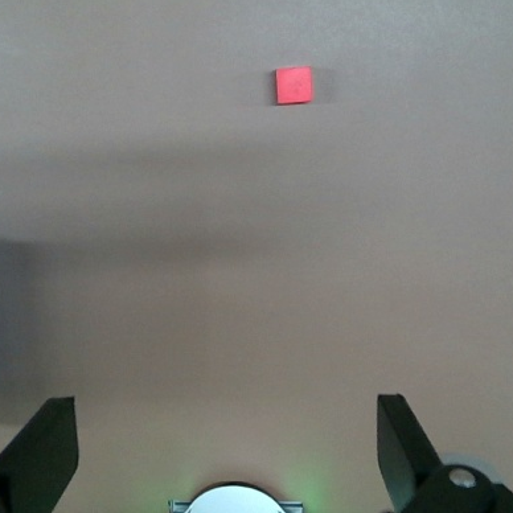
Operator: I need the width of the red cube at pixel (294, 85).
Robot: about 3.5 centimeters
